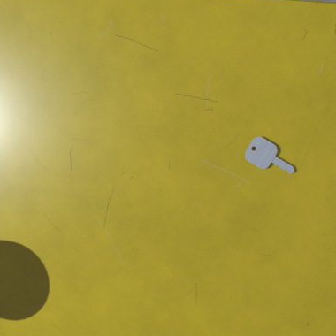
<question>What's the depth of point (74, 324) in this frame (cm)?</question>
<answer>Its depth is about 38.8 cm.</answer>
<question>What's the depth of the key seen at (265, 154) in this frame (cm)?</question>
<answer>Its depth is about 32.4 cm.</answer>
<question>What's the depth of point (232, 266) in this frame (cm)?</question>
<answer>Its depth is about 34.7 cm.</answer>
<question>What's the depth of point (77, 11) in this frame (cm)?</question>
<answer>Its depth is about 34.4 cm.</answer>
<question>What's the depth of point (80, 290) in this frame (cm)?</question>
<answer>Its depth is about 38.1 cm.</answer>
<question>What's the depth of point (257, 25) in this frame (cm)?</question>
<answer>Its depth is about 31.5 cm.</answer>
